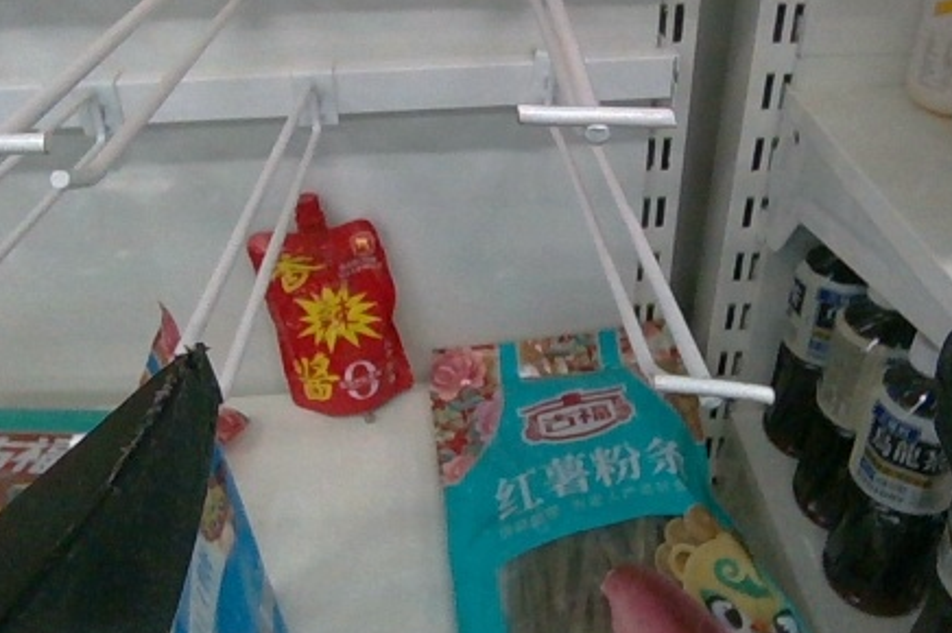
The depth at the white shelf board at (944,230) is 0.44m.
To reach the white shelf board at (944,230), the hand has to go right.
